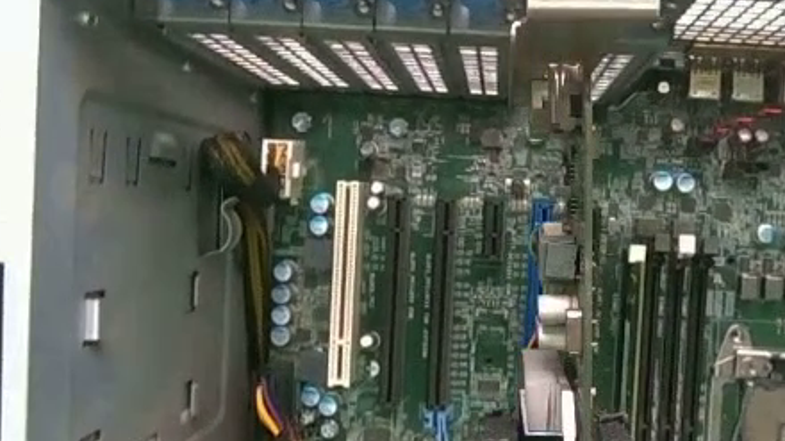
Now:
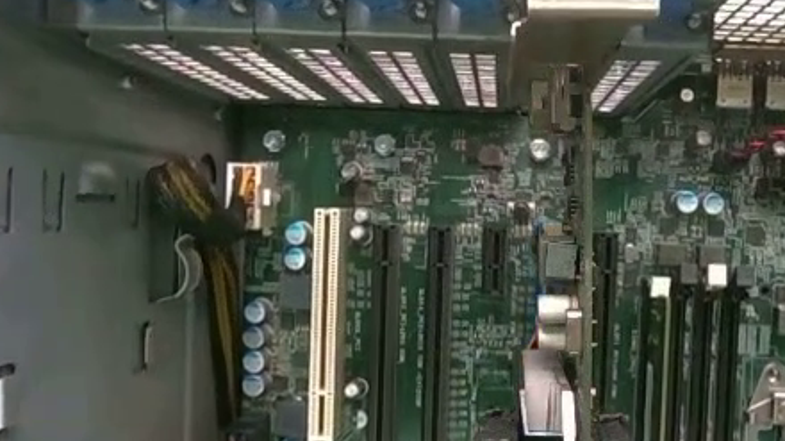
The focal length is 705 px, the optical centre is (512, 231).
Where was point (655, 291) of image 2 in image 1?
[633, 258]
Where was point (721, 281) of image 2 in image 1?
[690, 249]
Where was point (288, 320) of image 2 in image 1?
[310, 280]
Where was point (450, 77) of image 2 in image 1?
[458, 67]
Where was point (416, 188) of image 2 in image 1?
[425, 165]
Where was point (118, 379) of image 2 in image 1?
[174, 316]
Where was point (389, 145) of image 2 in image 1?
[403, 127]
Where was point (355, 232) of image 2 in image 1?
[372, 203]
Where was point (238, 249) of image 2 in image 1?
[269, 215]
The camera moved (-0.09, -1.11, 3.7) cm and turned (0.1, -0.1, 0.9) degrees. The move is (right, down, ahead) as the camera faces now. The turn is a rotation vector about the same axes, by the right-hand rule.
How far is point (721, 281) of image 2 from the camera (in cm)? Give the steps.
Match in image 1: (690, 249)
Lens distortion: small
Without the rotation = (690, 249) rotated by (-0.1, 0.1, -0.9) degrees = (692, 247)
Shift in y = 247 - 281 = -34 px
Pixels from centre = 247 - 231 = 16 px
Depth = (focal length * move down - pixels from centre * move ahead) / shift = (705 * (-1.11) - 16 * 3.7) / (-34) = (-782.55 - 59.2) / (-34) = -841.75 / (-34) = 24.8 cm
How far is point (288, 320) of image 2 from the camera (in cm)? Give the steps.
Match in image 1: (310, 280)
Lens distortion: small
Without the rotation = (310, 280) rotated by (-0.1, 0.1, -0.9) degrees = (312, 284)
Shift in y = 284 - 320 = -36 px
Pixels from centre = 284 - 231 = 53 px
Depth = (focal length * move down - pixels from centre * move ahead) / shift = (705 * (-1.11) - 53 * 3.7) / (-36) = (-782.55 - 196.1) / (-36) = -978.65 / (-36) = 27.2 cm
